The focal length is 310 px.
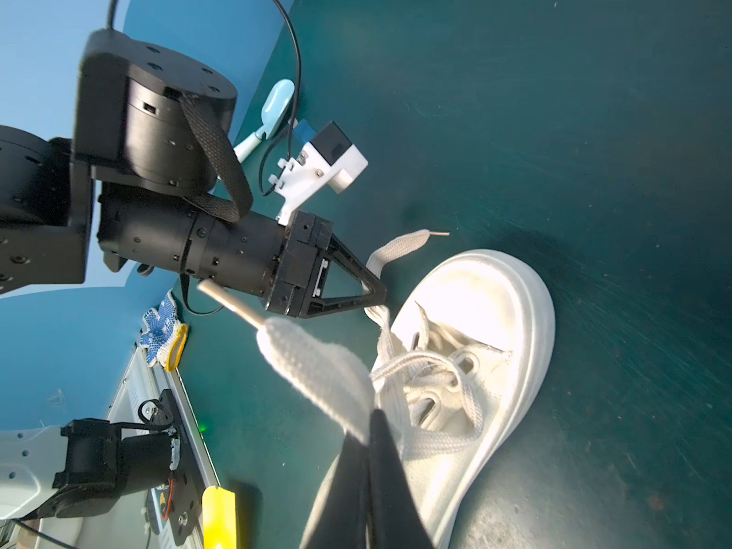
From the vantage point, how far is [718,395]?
0.154 metres

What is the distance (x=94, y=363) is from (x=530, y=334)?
2.614 feet

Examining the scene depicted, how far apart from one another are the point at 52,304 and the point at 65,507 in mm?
369

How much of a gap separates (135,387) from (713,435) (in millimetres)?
773

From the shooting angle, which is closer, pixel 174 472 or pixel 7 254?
pixel 7 254

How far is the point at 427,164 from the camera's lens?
0.930ft

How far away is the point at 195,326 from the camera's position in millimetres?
509

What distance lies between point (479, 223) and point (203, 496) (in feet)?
1.312

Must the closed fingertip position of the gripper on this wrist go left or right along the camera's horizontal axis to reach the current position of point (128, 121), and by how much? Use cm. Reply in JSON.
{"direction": "left", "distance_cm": 11.8}

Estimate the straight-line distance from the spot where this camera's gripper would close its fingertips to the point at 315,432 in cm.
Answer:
23.5

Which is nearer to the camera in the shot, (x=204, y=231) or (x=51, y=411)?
(x=204, y=231)

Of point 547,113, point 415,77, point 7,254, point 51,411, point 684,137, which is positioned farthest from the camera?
point 51,411

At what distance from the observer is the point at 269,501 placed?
0.328 metres

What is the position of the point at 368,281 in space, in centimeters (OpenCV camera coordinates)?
(0.2, 0.4, 25.3)

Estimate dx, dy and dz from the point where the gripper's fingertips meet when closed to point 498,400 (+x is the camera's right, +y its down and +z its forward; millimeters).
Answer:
(74, 21, 76)

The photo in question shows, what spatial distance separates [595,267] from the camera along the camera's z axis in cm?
19.2

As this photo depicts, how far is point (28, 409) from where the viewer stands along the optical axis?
598 mm

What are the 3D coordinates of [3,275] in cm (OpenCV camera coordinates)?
(-18.8, 0.0, 15.8)

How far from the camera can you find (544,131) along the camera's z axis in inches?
8.78

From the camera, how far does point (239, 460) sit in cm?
37.1

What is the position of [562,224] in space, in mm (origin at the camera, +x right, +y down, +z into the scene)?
(132, -32, 207)

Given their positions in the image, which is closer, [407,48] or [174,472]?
[407,48]

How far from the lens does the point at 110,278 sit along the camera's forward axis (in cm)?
58.0

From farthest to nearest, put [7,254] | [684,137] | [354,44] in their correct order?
[354,44] > [684,137] > [7,254]

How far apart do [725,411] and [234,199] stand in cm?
27.7

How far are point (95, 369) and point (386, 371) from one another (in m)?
0.738

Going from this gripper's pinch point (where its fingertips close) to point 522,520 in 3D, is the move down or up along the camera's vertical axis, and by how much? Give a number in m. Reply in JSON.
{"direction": "down", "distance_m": 0.093}
